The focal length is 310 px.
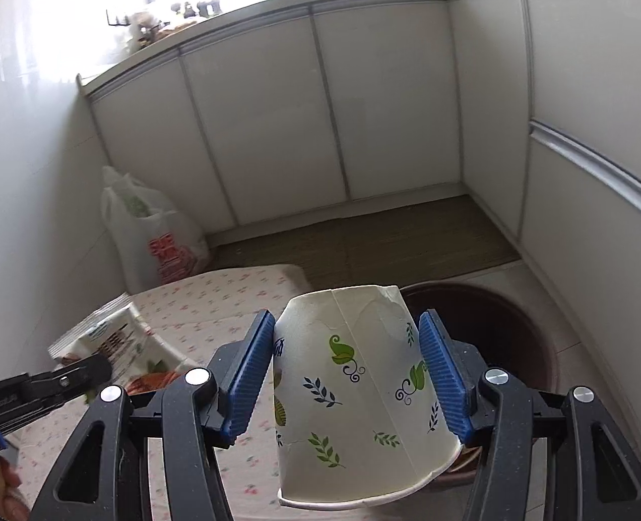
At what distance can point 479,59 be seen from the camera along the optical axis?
0.585 m

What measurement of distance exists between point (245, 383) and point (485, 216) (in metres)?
1.021

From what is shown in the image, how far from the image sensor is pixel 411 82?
77.1cm

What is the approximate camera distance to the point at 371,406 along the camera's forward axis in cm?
10.0

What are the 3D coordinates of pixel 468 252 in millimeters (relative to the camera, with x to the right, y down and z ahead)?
(419, -18, 811)

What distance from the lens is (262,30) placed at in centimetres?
67.5

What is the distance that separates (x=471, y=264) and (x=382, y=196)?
391mm

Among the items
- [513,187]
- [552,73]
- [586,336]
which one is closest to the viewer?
[552,73]

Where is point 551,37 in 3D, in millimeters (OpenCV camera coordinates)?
(381, -374, 310)

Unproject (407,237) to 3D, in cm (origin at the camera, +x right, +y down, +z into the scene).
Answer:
(26.9, -7.1, 93.7)

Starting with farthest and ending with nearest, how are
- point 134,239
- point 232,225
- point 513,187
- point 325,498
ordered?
point 232,225
point 134,239
point 513,187
point 325,498

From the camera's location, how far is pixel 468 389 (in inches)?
2.79

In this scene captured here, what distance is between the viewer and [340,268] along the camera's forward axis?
35.43 inches

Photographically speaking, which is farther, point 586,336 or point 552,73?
point 586,336

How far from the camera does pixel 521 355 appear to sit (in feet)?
1.030

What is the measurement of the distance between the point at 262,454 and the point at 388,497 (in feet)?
0.843

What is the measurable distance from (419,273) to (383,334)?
735 mm

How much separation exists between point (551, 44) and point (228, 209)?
101.6cm

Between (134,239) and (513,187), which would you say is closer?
(513,187)

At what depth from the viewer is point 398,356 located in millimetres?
108

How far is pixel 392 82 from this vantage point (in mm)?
774

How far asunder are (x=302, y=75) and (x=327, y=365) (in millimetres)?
860
